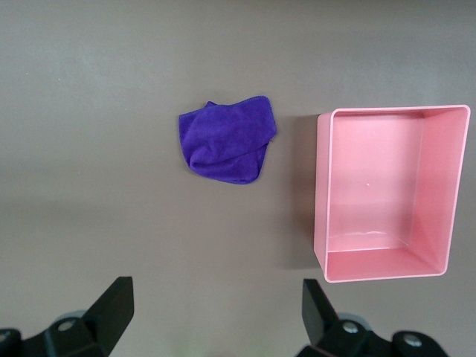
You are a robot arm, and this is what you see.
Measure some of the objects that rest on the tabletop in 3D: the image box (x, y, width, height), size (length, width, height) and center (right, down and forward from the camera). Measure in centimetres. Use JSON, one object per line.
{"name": "purple cloth", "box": [179, 96, 98, 88], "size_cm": [18.1, 15.9, 2.6], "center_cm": [-1.7, -6.6, 56.0]}
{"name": "pink plastic bin", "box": [315, 106, 155, 176], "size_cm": [32.2, 24.7, 9.5], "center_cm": [27.7, 2.8, 56.0]}

